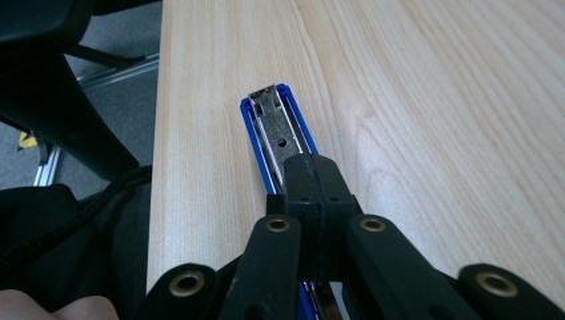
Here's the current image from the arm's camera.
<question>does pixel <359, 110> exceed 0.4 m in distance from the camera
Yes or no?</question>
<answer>No</answer>
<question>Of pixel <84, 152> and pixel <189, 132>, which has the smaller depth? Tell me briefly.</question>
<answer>I'd say pixel <189, 132>.</answer>
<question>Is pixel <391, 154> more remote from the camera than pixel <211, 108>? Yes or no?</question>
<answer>No</answer>
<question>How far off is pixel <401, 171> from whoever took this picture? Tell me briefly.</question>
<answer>Its depth is about 0.143 m.</answer>
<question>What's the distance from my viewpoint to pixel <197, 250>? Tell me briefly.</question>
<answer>0.149 m, roughly.</answer>
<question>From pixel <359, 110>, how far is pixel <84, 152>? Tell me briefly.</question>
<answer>I get 0.344 m.</answer>
